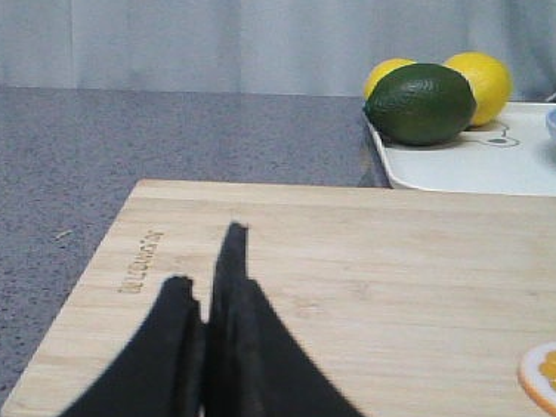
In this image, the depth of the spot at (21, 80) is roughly 782 mm.
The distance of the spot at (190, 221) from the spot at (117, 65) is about 430 mm.
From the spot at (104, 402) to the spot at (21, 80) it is 768 mm.
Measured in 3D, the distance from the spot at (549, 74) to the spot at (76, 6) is 506 mm.
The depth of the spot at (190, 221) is 401 mm.
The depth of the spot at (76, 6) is 751 mm.
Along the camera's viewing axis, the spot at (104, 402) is 80 mm out.
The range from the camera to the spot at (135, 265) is 348 mm.
